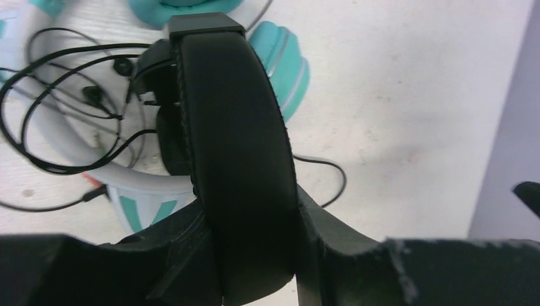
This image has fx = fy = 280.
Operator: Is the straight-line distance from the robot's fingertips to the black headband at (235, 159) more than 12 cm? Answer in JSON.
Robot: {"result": false}
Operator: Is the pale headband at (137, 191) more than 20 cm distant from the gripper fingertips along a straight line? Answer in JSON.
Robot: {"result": false}
